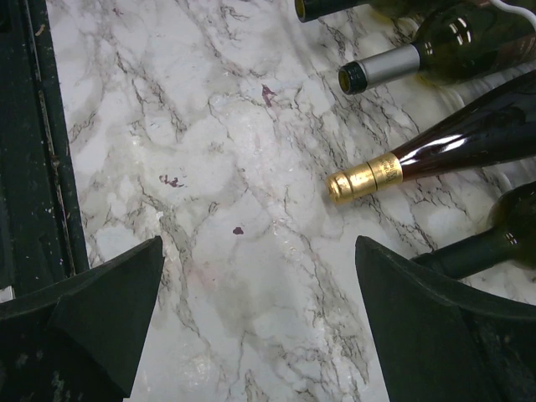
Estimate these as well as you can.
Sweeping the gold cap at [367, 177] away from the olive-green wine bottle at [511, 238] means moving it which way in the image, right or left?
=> left
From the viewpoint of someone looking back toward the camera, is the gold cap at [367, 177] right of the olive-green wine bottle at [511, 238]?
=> yes
